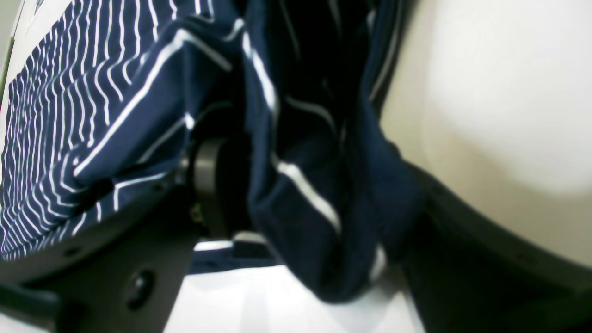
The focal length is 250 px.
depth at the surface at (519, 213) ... 8.4 centimeters
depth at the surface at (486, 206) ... 8.9 centimeters
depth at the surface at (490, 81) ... 9.0 centimeters
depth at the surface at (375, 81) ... 9.5 centimeters
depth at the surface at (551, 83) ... 8.2 centimeters
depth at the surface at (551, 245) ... 8.0 centimeters
